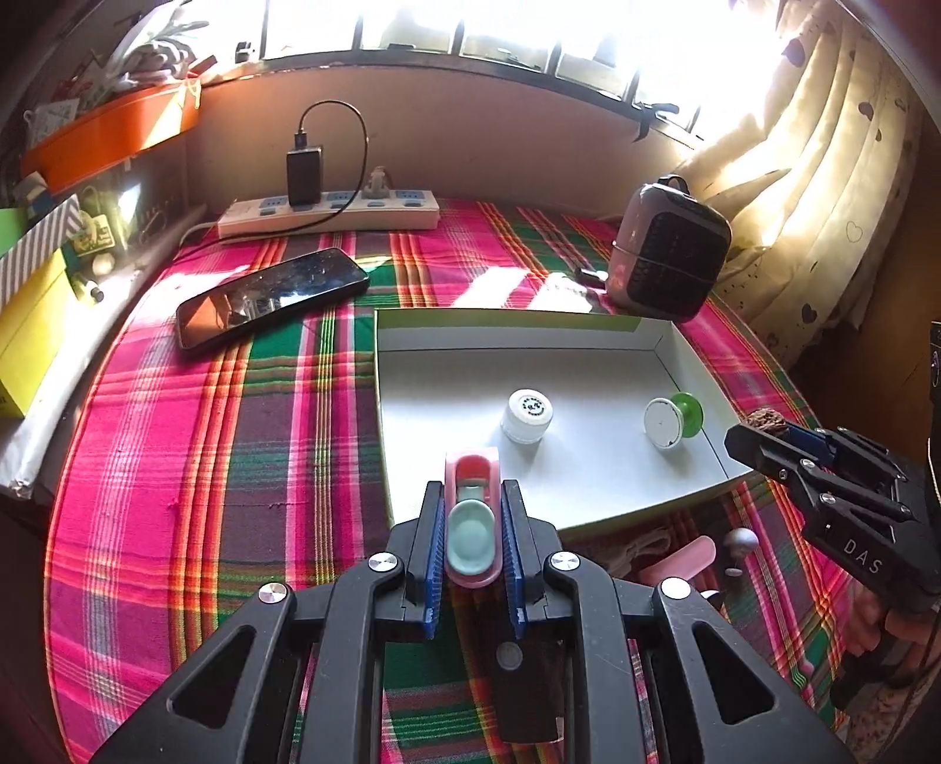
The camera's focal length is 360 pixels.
> In screen terms, is the white cap at [527, 417] up or down from the power strip?
down
> How far should the white cap at [527, 417] move left/right, up/down and forward/back, in the camera's frame, to reach where the phone at [263, 298] is? Give it in inches. Count left and down and forward as positive.
+7.5, -3.5, +1.7
> I need the phone at the power strip. Do I move it left or right in the picture?
right
> Camera-relative depth: does the power strip move closer or farther to get to the phone?
closer
> Is the white cap at [527, 417] more than 0.6 inches in width? Reply YES or NO.
YES
